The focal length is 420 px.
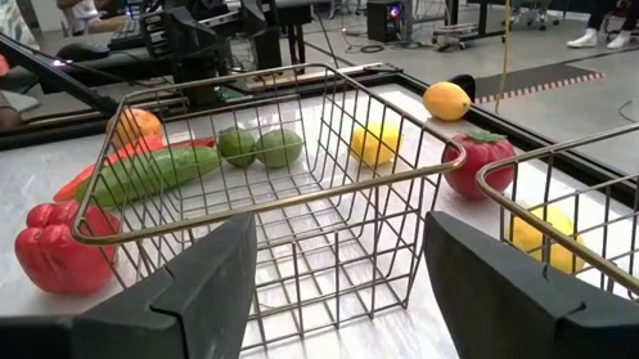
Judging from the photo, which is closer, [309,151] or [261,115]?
[309,151]

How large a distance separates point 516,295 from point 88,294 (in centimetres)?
35.1

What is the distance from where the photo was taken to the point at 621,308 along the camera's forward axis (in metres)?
0.063

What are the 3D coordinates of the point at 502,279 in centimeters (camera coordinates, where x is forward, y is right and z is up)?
(7.3, 3.1, -1.7)

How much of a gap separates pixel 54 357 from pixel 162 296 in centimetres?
2.8

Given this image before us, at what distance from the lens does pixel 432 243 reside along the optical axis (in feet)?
0.334

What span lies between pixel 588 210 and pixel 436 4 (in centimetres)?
543.9

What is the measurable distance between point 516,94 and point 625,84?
2.687 ft

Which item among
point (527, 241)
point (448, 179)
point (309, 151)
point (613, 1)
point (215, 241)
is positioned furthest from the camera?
point (613, 1)

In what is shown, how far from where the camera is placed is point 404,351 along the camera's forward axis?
10.87 inches

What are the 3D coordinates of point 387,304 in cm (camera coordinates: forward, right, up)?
(31.3, 4.9, -9.1)

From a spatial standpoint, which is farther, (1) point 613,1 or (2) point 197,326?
(1) point 613,1

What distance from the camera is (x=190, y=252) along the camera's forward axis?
81mm

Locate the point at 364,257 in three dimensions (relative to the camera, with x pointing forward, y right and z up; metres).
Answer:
(0.330, 0.034, -0.060)

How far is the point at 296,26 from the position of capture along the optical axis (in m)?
1.227

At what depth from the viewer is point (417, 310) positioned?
0.305 m

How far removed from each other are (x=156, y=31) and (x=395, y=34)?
4726mm

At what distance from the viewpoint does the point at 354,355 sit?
275 millimetres

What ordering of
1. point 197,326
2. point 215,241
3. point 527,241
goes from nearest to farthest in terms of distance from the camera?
1. point 197,326
2. point 215,241
3. point 527,241

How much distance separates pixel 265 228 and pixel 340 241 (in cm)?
7.8

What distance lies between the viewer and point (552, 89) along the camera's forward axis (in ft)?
10.512

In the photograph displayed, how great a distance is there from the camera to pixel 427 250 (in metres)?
0.106

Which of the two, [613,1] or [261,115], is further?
[613,1]
